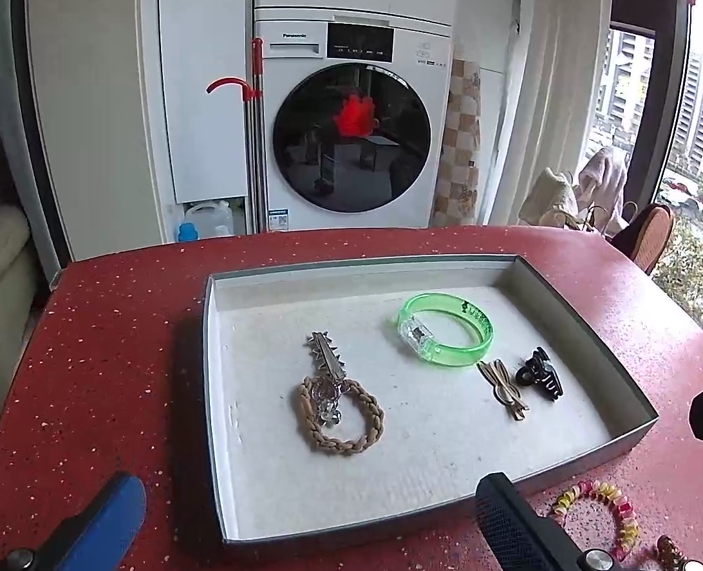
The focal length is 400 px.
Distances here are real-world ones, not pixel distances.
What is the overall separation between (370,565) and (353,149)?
3.874 feet

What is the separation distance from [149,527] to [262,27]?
1.146 meters

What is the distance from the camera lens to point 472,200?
57.15 inches

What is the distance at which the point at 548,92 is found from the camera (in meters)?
1.025

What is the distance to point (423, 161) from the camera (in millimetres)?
1284

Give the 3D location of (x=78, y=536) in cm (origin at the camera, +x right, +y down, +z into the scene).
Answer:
(-5.9, 5.2, 5.7)

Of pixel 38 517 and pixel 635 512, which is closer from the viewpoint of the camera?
pixel 38 517

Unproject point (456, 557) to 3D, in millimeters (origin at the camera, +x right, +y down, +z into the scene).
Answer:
(59, 136, 165)

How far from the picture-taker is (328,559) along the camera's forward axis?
0.524 ft

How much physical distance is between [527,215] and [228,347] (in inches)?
36.89

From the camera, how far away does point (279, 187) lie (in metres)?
1.204

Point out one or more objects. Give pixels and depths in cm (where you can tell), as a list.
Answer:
- spiked silver clip [326, 364]: 26.2 cm
- tan bow-shaped clip [503, 388]: 26.3 cm
- clear green bangle [444, 337]
- braided brown band [340, 412]

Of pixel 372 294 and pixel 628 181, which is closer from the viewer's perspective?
pixel 372 294

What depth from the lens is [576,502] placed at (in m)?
0.193

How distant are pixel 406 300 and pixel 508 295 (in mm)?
111

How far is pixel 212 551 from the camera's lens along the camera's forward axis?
6.13 inches

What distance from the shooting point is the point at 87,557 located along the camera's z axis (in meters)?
0.056

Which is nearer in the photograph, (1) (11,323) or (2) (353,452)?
(2) (353,452)
